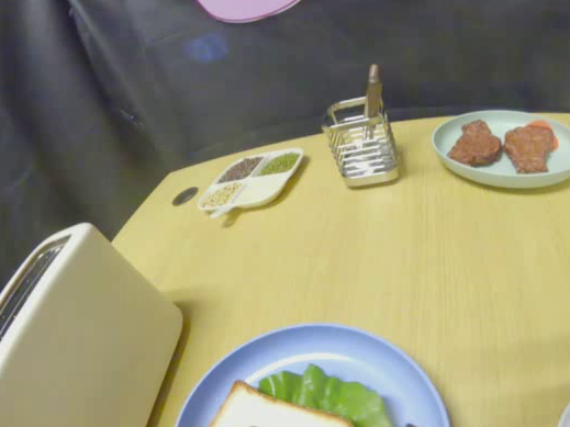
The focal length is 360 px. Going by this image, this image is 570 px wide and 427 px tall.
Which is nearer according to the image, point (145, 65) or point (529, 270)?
point (529, 270)

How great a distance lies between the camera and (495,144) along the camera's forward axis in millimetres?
424

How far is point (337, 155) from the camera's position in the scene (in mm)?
458

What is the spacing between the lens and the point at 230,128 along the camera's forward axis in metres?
0.869

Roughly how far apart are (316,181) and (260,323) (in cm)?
26.6

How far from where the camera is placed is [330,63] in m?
0.695

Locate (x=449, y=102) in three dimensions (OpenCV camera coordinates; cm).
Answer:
(32.1, -28.4, 66.7)

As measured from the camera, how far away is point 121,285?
0.947ft

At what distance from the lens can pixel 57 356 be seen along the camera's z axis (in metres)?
0.208

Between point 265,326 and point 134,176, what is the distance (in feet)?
2.370

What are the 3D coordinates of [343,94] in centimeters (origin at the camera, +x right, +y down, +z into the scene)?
(11.3, -30.1, 74.1)

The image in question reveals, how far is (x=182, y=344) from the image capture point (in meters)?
0.341

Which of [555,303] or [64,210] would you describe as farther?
[64,210]

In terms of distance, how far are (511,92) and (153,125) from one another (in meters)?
0.818

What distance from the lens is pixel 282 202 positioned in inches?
19.89

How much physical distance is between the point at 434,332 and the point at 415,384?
0.208 feet

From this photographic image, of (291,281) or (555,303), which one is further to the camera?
(291,281)

